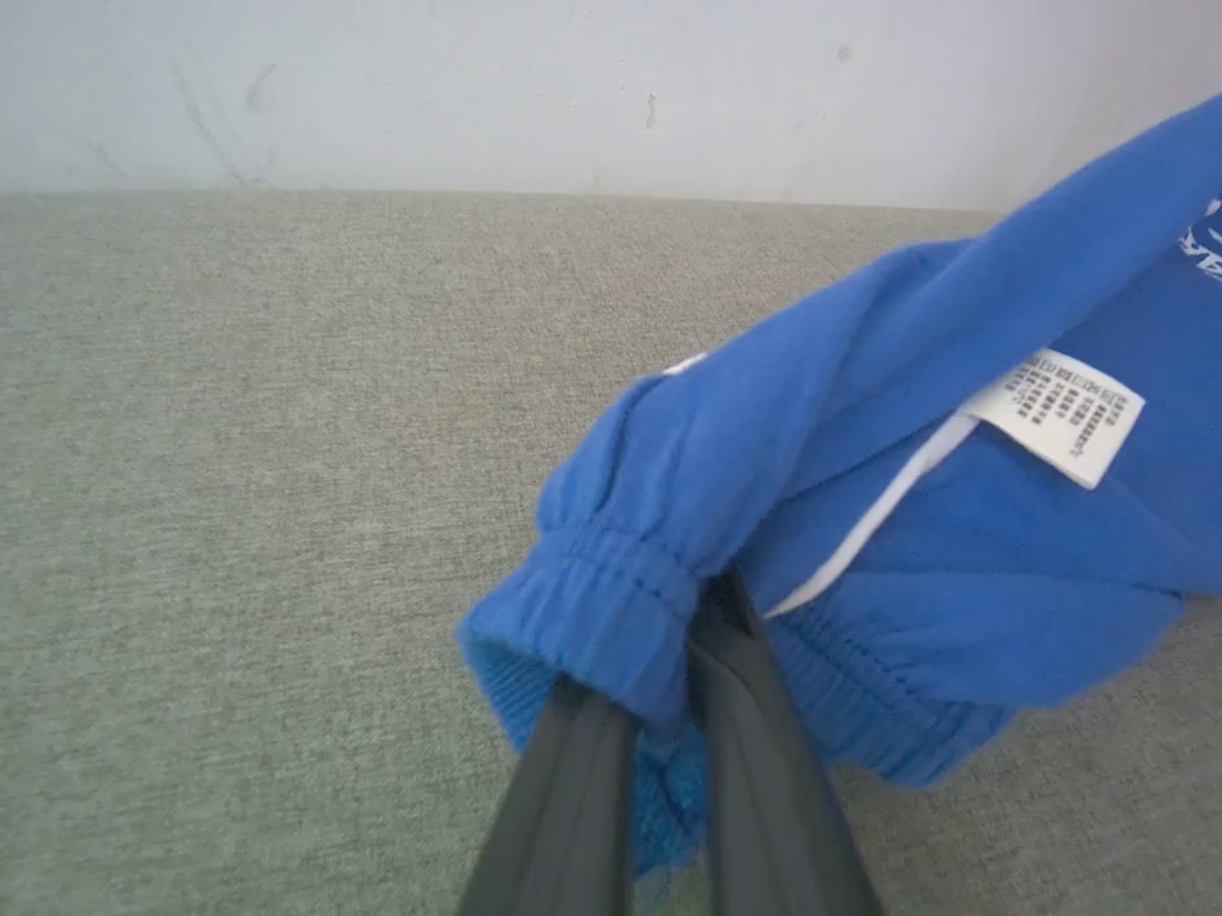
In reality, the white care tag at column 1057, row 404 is 2.4 centimetres wide.
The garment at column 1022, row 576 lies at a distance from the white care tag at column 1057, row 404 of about 3.4 centimetres.
